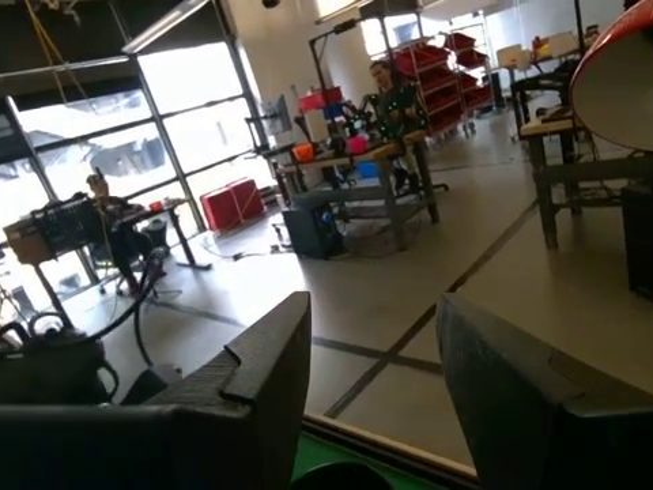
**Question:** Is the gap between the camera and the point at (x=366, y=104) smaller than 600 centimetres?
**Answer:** yes

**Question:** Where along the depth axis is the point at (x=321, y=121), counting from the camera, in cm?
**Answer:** 409 centimetres

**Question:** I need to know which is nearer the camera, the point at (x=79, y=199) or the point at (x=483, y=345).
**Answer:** the point at (x=483, y=345)

